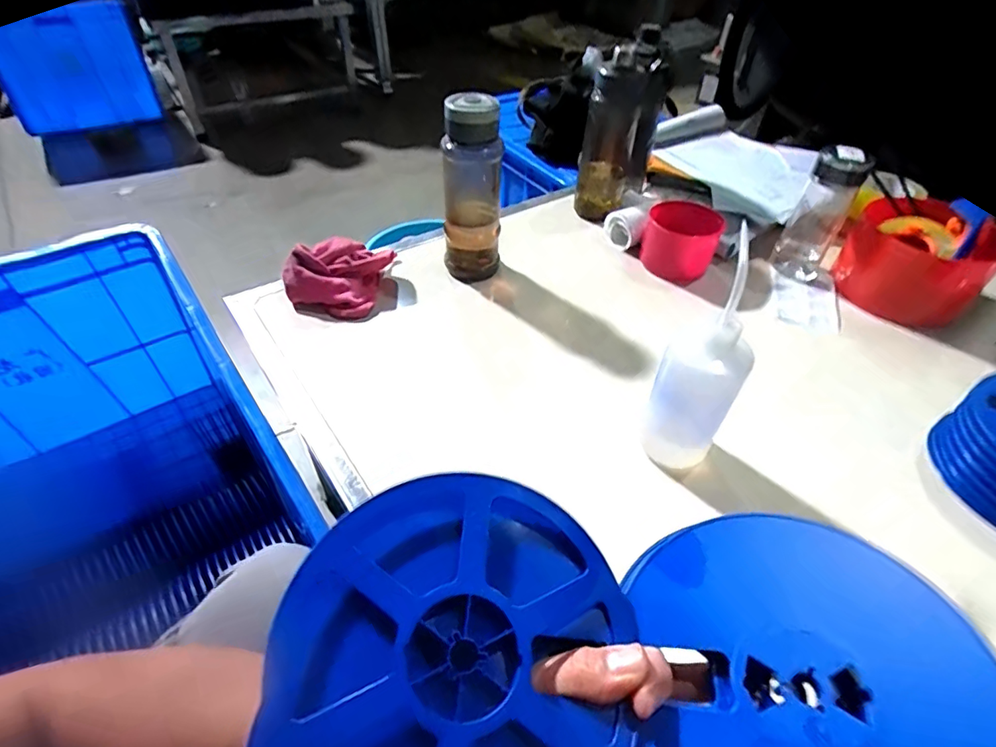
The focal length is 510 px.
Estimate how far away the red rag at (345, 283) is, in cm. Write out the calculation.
Opposite edges: (284, 264), (379, 288)
Actual span ≈ 13.0 cm
Span in pixels = √((379 − 284)² + (288 − 264)²) = 98 px
Distance from the camera = focal length × actual span / span in pixels = 510 × 13.0 / 98 = 67.7 cm
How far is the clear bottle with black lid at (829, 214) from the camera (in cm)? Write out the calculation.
Opposite edges: (852, 146), (790, 278)
Actual span ≈ 20.9 cm
Span in pixels = √((852 − 790)² + (278 − 146)²) = 146 px
Distance from the camera = focal length × actual span / span in pixels = 510 × 20.9 / 146 = 73.0 cm
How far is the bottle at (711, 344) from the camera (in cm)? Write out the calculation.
Opposite edges: (749, 240), (642, 445)
Actual span ≈ 20.7 cm
Span in pixels = √((749 − 642)² + (445 − 240)²) = 231 px
Distance from the camera = focal length × actual span / span in pixels = 510 × 20.7 / 231 = 45.7 cm
